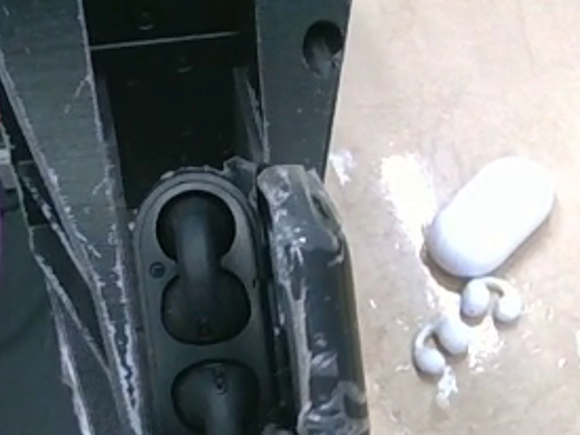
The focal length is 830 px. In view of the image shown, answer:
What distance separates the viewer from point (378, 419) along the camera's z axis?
39.5 cm

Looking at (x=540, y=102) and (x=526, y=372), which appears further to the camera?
(x=540, y=102)

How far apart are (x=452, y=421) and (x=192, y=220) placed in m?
0.272

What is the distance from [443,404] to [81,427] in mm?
180

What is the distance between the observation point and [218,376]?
14.9 centimetres

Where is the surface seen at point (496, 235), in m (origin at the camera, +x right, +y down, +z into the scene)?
(0.096, 0.010, 0.402)

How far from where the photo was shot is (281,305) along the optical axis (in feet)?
0.474

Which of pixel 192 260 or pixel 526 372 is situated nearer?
pixel 192 260

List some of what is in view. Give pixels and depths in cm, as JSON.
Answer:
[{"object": "closed white case", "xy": [490, 216], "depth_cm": 40.6}, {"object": "black charging case", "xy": [209, 334], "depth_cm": 15.1}]

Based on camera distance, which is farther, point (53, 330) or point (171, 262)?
point (53, 330)

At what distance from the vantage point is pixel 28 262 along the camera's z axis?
1.474 feet

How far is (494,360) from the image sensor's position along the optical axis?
0.400 m

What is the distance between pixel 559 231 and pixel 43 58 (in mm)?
327

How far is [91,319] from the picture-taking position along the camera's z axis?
0.184 meters

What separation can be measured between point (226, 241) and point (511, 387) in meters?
0.275

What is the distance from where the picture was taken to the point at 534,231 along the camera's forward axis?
0.413 meters

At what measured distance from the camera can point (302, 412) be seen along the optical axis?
0.136 m

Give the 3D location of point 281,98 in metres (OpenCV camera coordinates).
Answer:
(-0.002, -0.022, 0.161)
